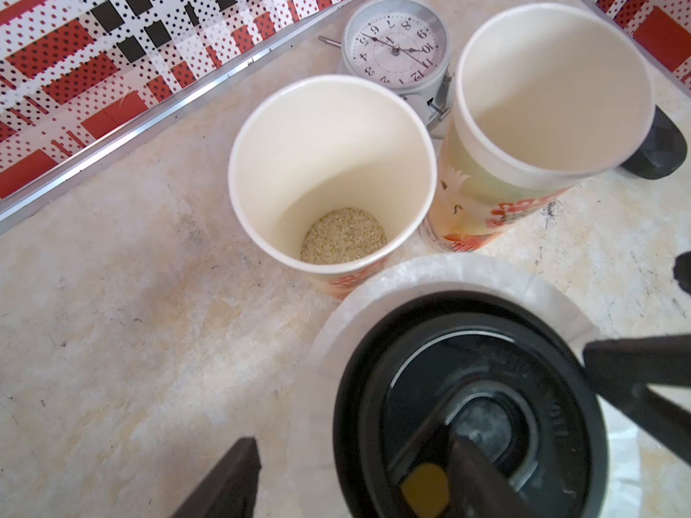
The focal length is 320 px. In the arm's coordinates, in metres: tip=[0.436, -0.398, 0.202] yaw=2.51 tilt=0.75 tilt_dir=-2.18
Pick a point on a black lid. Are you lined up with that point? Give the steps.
Black lid: at (472, 386)
Where the gripper would land if it went straight down: (350, 451)
Gap right in the image ≈ 0.038 m
Gap up in the image ≈ 0.018 m
Image right, in the arm's axes = (cos(yaw), sin(yaw)) = (cos(2.51), sin(2.51)) = (-0.807, 0.590)
Image up, in the arm's axes = (-sin(yaw), cos(yaw)) = (-0.590, -0.807)
Move = gap right * image right + gap up * image up = 0.038 * (-0.807, 0.590) + 0.018 * (-0.590, -0.807) = (-0.041, 0.008) m
Target = tip + move = (0.436, -0.398) + (-0.041, 0.008) = (0.395, -0.390) m
Distance to move = sqrt((-0.041)^2 + 0.008^2) = 0.042 m
Lined up (within 0.02 m)? 0.042 >= 0.02, so no
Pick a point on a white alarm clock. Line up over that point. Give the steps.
White alarm clock: at (398, 43)
Where the gripper would land if it went straight down: (350, 451)
Gap right in the image ≈ 0.044 m
Gap up in the image ≈ 0.304 m
Image right, in the arm's axes = (cos(yaw), sin(yaw)) = (cos(2.51), sin(2.51)) = (-0.807, 0.590)
Image up, in the arm's axes = (-sin(yaw), cos(yaw)) = (-0.590, -0.807)
Move = gap right * image right + gap up * image up = 0.044 * (-0.807, 0.590) + 0.304 * (-0.590, -0.807) = (-0.215, -0.219) m
Target = tip + move = (0.436, -0.398) + (-0.215, -0.219) = (0.221, -0.617) m
Distance to move = sqrt((-0.215)^2 + (-0.219)^2) = 0.307 m
Lined up before the move (within 0.02 m)? 0.307 >= 0.02, so no
